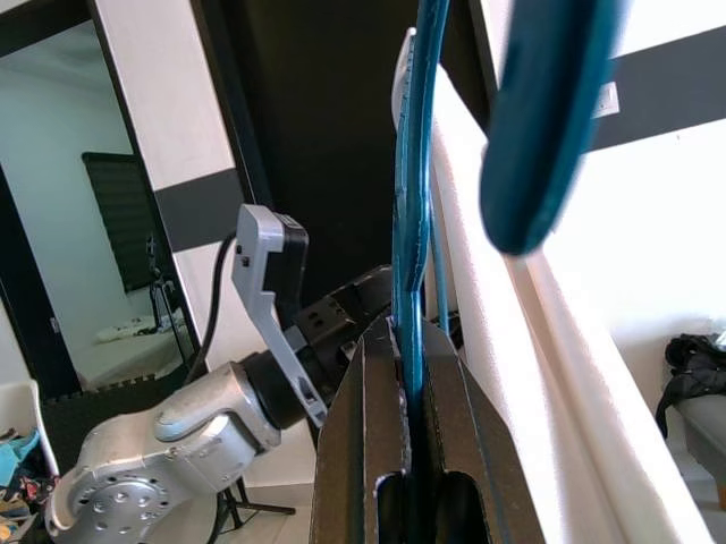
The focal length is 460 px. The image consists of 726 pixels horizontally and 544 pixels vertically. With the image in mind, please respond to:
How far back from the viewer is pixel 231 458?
25.1 centimetres

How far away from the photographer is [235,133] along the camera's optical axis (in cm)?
120.0

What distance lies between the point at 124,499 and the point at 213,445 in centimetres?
5.6

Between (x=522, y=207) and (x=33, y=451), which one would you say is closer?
(x=522, y=207)

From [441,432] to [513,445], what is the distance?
0.036 feet

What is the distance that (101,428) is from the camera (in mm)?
257

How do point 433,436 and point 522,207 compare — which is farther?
point 522,207

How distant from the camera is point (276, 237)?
204 millimetres

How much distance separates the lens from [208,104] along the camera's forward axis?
120.1 cm

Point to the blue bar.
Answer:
(410, 282)

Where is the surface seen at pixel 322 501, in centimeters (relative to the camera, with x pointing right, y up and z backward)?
(-0.5, -3.2, -6.0)

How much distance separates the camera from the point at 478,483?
61mm

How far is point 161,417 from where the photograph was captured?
24.5cm

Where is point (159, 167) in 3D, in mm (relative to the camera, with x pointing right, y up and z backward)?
(-564, 266, -1273)

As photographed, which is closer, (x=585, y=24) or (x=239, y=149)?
(x=585, y=24)

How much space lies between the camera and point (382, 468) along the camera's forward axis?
0.205 ft

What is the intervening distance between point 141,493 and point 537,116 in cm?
26.6

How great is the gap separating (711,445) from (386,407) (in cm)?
119.5
